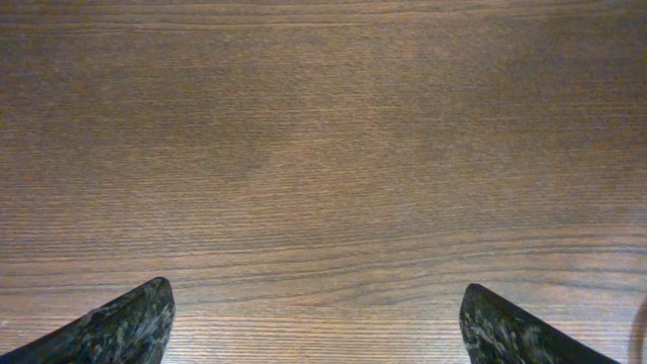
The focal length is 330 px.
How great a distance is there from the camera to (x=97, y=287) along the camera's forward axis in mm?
201

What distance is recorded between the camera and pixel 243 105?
204 millimetres

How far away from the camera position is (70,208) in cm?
20.5

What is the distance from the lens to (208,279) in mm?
198

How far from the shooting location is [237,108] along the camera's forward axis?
204mm

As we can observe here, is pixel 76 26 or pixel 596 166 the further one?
pixel 76 26

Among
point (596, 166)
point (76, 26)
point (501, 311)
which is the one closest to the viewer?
point (501, 311)

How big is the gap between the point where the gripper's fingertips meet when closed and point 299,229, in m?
0.103

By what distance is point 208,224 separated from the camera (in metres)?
0.200

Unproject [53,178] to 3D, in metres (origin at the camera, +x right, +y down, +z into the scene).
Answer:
(-0.173, -0.003, 0.207)

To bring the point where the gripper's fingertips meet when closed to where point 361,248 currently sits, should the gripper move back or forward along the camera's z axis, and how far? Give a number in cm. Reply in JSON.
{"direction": "forward", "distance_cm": 10.0}

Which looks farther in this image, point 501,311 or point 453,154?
point 453,154

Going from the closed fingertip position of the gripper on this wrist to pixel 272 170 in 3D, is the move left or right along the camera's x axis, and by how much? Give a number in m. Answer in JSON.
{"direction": "left", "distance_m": 0.031}

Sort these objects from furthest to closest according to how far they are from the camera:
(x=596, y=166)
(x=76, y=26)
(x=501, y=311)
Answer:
1. (x=76, y=26)
2. (x=596, y=166)
3. (x=501, y=311)

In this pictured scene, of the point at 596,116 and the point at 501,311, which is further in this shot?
the point at 596,116

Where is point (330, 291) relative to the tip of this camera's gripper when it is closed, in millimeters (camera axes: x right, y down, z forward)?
(4, 31, 99)

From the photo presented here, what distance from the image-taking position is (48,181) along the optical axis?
0.678 feet

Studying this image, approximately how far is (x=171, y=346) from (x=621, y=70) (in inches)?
12.46

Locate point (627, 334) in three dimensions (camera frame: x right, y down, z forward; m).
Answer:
(0.172, 0.086, 0.185)

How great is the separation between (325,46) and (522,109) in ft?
0.412

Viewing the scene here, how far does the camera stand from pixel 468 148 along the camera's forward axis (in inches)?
7.70

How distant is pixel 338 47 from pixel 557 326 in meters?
0.209

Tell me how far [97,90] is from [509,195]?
0.264 metres

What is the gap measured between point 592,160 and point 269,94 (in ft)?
0.647

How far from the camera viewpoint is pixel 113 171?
0.205 meters

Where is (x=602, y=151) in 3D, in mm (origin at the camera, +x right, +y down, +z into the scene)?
(164, -19, 192)

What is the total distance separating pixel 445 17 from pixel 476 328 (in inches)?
7.24
